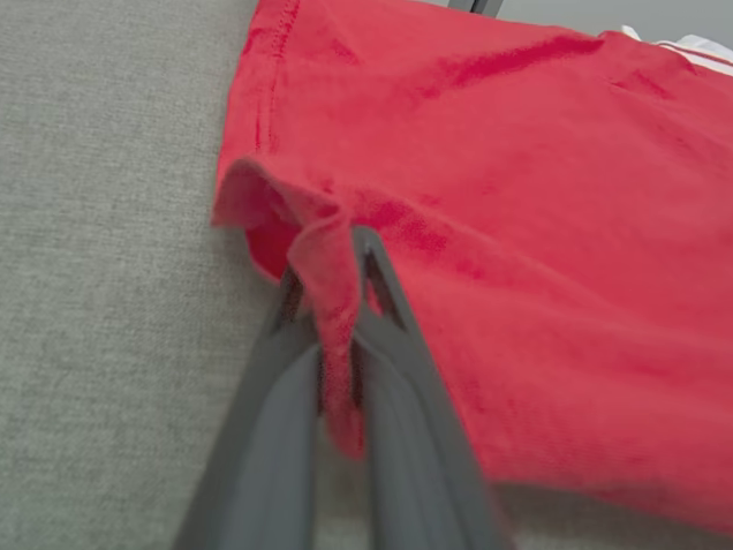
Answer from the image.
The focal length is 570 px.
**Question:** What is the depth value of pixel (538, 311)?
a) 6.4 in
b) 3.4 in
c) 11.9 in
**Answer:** a

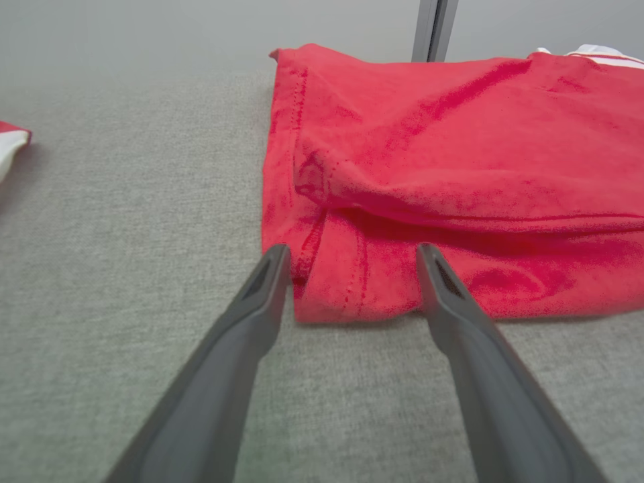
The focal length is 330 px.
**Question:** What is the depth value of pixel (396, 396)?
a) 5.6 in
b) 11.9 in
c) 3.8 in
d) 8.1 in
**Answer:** c

